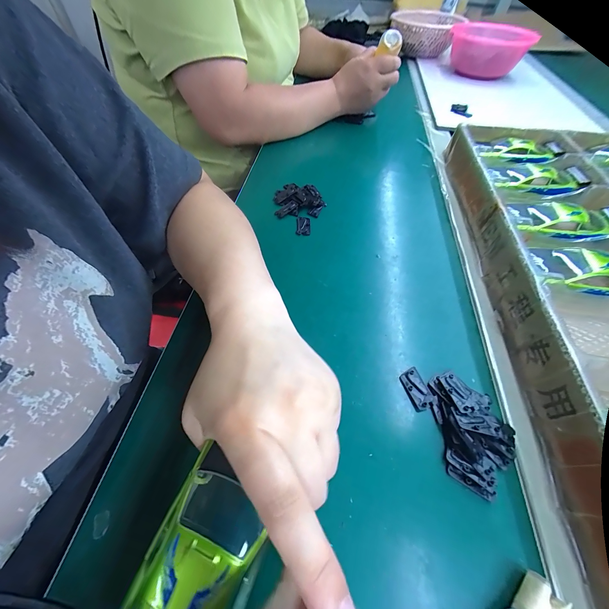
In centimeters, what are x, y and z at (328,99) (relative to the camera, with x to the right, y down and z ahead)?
(4.4, -37.9, 49.2)

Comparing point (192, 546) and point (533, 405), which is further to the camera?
point (533, 405)

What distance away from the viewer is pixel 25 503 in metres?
0.153

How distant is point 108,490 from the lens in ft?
0.650

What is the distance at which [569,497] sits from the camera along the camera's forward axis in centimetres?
17.7

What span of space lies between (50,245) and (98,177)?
0.067 metres

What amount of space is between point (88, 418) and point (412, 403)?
24.1 cm

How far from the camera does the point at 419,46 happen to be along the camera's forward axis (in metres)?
0.700

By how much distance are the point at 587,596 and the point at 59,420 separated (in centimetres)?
33.3

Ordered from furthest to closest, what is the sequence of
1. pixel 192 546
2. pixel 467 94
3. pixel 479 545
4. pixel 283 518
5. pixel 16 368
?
1. pixel 467 94
2. pixel 479 545
3. pixel 16 368
4. pixel 192 546
5. pixel 283 518

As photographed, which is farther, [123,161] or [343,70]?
[343,70]

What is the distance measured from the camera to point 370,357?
245 millimetres

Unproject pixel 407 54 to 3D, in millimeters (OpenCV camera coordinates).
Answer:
(290, -703, 746)

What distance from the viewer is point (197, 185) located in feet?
0.877

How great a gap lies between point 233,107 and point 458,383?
0.471 metres

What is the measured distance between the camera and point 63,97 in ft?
0.532

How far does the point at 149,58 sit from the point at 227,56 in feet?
0.420

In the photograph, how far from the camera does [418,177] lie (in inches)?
17.84

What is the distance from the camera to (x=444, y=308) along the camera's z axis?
280mm

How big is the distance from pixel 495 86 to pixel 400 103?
0.857 ft

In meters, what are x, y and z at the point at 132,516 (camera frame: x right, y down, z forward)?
(-0.126, 0.155, 0.194)

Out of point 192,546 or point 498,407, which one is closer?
point 192,546

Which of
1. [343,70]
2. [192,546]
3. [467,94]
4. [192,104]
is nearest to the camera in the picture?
[192,546]
